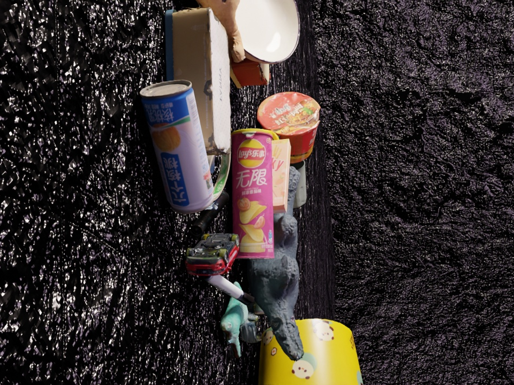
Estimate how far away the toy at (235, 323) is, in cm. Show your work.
Opposite edges: (244, 304), (235, 357)
True span across the line of sight ≈ 8.1 cm
Span in the image = √((244 − 235)² + (357 − 304)²) = 54 px
Focal length ≈ 490 px
Depth = focal length × true span ÷ span in the image = 490 × 8.1 ÷ 54 = 73.5 cm
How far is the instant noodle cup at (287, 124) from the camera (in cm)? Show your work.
Opposite edges: (291, 91), (291, 163)
True span across the line of sight ≈ 16.0 cm
Span in the image = 163 − 91 = 72 px
Depth = focal length × true span ÷ span in the image = 490 × 16.0 ÷ 72 = 108.9 cm
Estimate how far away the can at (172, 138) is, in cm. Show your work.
Opposite edges: (164, 82), (196, 212)
True span across the line of sight ≈ 14.2 cm
Span in the image = √((196 − 164)² + (212 − 82)²) = 134 px
Depth = focal length × true span ÷ span in the image = 490 × 14.2 ÷ 134 = 51.9 cm
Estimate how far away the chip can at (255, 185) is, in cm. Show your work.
Opposite edges: (253, 128), (252, 259)
True span across the line of sight ≈ 21.6 cm
Span in the image = √((253 − 252)² + (259 − 128)²) = 131 px
Depth = focal length × true span ÷ span in the image = 490 × 21.6 ÷ 131 = 80.8 cm
